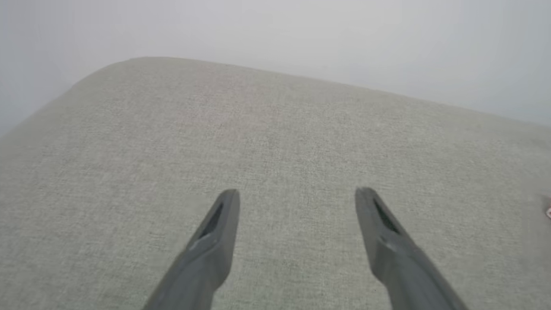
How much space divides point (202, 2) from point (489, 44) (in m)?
0.535

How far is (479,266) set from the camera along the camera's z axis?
18.7 cm

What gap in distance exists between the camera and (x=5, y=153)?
0.255 metres

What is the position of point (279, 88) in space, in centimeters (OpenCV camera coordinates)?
(0.6, -8.5, 37.2)

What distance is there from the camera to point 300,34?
53.8cm

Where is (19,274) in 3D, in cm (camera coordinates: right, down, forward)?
(-14.7, 6.9, 17.2)

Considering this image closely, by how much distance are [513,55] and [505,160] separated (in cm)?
37.0

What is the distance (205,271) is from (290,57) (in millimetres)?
540

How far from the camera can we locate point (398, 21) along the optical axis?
50.3 cm

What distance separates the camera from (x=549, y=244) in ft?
0.668

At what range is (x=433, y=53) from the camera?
20.76 inches

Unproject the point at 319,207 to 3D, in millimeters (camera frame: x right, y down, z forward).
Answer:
(33, 39, 217)

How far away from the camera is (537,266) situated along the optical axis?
0.189m

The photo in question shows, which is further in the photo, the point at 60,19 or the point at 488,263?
the point at 60,19

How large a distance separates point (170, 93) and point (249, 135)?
0.411ft

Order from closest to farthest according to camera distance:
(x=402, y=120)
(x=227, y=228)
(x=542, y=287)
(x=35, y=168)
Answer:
(x=227, y=228)
(x=542, y=287)
(x=35, y=168)
(x=402, y=120)

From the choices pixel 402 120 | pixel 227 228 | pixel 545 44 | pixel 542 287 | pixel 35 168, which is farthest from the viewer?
pixel 545 44

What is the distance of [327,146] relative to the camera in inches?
10.80

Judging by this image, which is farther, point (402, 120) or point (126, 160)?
point (402, 120)

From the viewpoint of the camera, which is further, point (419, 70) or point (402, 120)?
point (419, 70)

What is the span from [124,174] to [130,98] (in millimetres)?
132

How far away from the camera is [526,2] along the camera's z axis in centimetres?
45.5

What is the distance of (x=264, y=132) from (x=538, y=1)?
551 mm
